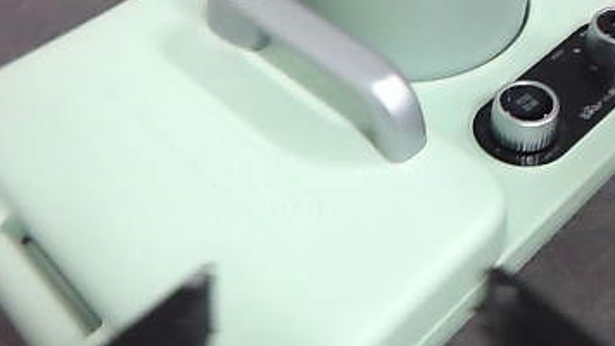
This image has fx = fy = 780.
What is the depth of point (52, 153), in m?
0.373
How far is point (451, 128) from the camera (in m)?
0.404
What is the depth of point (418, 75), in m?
0.426
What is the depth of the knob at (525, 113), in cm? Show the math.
Actual size ≈ 3.7 cm
Endpoints: (525, 80), (525, 153)
Size in pixels = 153 - 80 = 73 px
Distance = focal length * actual size / size in pixels = 780 * 3.7 / 73 = 39.5 cm
